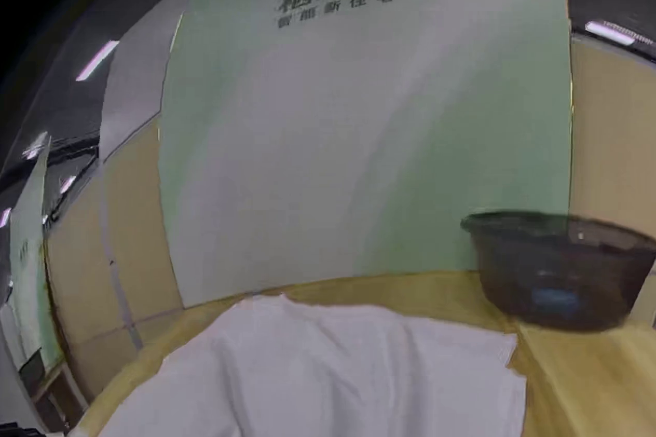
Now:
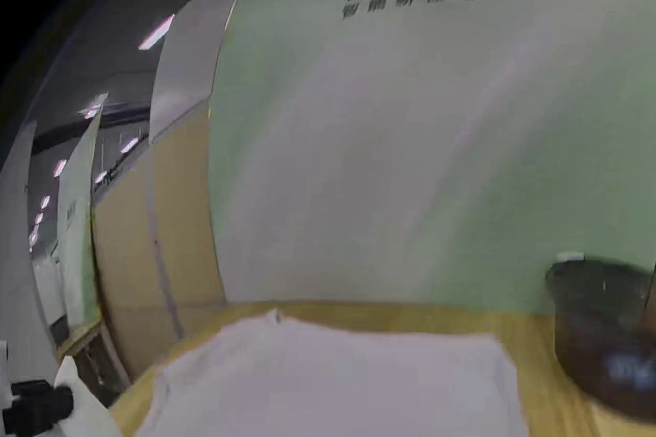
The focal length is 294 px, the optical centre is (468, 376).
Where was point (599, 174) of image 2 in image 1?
[505, 140]
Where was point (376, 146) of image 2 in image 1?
[310, 143]
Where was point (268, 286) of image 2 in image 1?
[221, 286]
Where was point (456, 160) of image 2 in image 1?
[380, 145]
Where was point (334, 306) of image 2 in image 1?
[284, 292]
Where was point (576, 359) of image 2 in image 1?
[498, 287]
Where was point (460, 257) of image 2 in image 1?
[391, 229]
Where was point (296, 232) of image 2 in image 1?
[243, 230]
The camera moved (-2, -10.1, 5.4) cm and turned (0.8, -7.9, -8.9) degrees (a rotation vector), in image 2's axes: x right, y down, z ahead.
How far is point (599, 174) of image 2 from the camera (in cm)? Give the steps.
Match in image 1: (505, 140)
Lens distortion: too large to triangulate
Depth ≈ 44.7 cm
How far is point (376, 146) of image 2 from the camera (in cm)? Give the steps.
Match in image 1: (310, 143)
Lens distortion: too large to triangulate
Depth ≈ 45.8 cm
